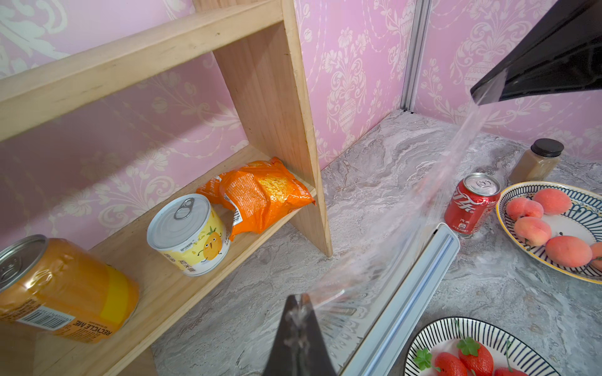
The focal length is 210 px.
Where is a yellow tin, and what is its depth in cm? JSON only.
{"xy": [187, 234], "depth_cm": 23.3}
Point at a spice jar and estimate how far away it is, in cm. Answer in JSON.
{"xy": [537, 160], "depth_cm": 43.6}
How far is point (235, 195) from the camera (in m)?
0.251
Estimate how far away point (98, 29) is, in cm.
26.2
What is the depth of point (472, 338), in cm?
30.9
